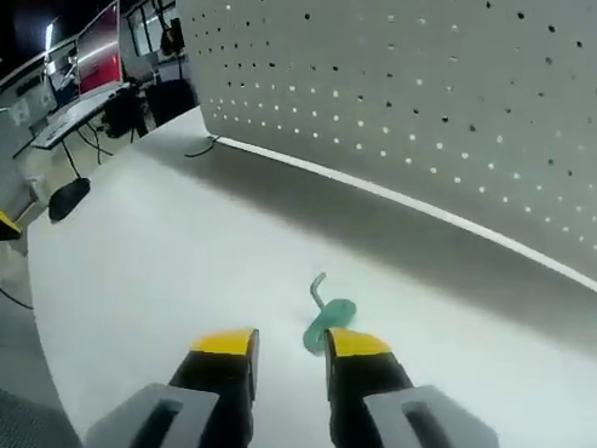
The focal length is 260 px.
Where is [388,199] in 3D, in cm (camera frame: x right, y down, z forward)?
(9.5, -2.5, 26.0)

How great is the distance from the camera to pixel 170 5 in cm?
335.9

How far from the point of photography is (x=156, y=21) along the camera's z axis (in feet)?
11.59

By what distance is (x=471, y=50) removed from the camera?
12.0 cm

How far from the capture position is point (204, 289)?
0.661ft

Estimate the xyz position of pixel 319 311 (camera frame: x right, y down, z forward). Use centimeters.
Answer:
(1.6, 6.5, 18.2)

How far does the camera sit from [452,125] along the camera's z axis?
17.0cm

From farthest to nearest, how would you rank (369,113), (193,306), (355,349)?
1. (369,113)
2. (193,306)
3. (355,349)

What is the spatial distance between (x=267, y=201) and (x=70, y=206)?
349mm

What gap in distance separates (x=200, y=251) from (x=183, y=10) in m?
0.33

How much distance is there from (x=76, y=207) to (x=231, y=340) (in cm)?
41.4

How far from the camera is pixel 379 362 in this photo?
0.256ft

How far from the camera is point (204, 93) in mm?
331

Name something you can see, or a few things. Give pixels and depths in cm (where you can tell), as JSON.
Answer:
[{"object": "white tabletop", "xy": [127, 275], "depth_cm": 21.3}, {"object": "green hook", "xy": [327, 323]}]

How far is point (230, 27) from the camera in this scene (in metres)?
0.22

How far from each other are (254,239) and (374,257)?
0.361ft

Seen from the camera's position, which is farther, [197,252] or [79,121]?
[79,121]

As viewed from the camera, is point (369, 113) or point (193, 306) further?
point (369, 113)
